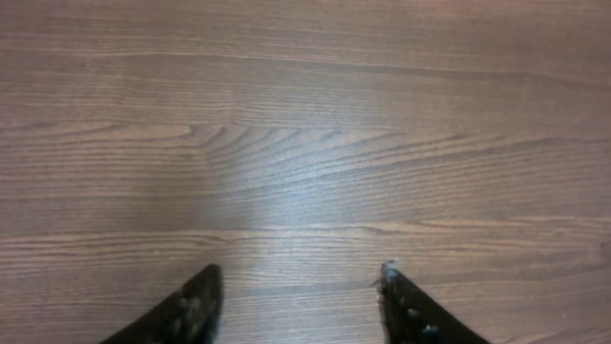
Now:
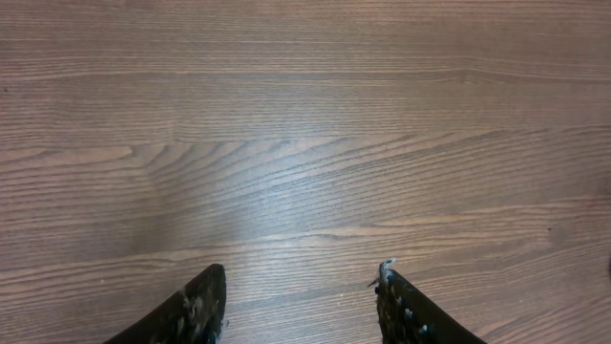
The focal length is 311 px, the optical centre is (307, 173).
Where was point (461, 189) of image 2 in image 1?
[510, 195]
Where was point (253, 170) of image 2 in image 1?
[304, 158]
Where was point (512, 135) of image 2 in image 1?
[568, 143]
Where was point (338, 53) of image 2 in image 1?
[395, 47]
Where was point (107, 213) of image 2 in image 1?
[165, 188]
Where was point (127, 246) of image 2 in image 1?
[181, 221]
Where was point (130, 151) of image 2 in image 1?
[189, 130]
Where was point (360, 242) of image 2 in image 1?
[403, 238]
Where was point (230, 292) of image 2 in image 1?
[274, 275]
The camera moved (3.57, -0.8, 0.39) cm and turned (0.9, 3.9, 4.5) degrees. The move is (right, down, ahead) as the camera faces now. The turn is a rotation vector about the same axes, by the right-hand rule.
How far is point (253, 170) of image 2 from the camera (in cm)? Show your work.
Match in image 1: (304, 158)
Lens distortion: small
With the camera's turn undone = (304, 158) rotated by (-0.9, -3.9, -4.5) degrees = (282, 164)
Shift in x = 282 - 253 = 29 px
Pixels from centre = 282 - 307 = -25 px
Depth = (focal length * move right - pixels from centre * move ahead) / shift = (311 * 3.57 - (-25) * 0.39) / 29 = (1110.27 - (-9.75)) / 29 = 1120.02 / 29 = 38.6 cm
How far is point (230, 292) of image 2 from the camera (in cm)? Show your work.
Match in image 1: (274, 275)
Lens distortion: small
With the camera's turn undone = (274, 275) rotated by (-0.9, -3.9, -4.5) degrees = (261, 285)
Shift in x = 261 - 230 = 31 px
Pixels from centre = 261 - 307 = -46 px
Depth = (focal length * move right - pixels from centre * move ahead) / shift = (311 * 3.57 - (-46) * 0.39) / 31 = (1110.27 - (-17.94)) / 31 = 1128.21 / 31 = 36.4 cm
